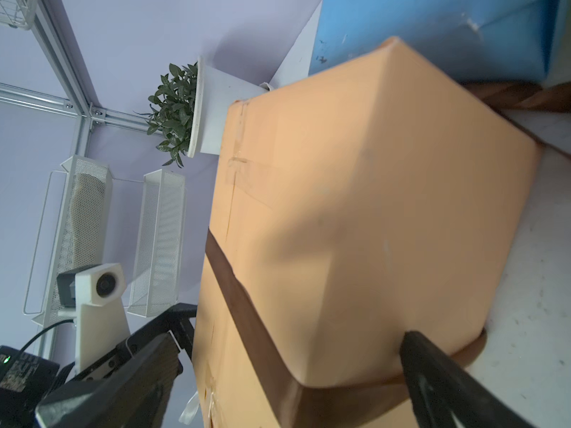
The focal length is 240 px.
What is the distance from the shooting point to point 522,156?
0.118 metres

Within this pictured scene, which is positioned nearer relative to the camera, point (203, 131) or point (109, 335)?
point (109, 335)

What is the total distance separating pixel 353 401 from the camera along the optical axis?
0.087 meters

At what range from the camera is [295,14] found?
0.399 meters

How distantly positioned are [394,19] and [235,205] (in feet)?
0.429

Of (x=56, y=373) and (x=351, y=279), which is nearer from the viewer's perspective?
(x=351, y=279)

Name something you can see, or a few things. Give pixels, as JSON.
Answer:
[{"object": "brown band", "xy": [241, 307]}]

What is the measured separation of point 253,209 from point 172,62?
1.737 ft

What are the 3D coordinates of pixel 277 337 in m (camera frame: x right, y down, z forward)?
(-0.003, 0.045, 0.095)

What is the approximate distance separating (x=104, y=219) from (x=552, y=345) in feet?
2.362

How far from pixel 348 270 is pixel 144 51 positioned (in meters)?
0.601

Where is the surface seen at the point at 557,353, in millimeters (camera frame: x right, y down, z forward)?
(133, 63, 118)

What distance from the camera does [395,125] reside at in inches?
2.94

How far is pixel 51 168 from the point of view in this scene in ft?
2.021

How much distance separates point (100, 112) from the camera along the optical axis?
656mm

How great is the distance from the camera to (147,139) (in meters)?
0.728

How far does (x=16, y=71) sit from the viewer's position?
21.28 inches

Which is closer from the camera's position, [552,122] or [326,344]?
[326,344]
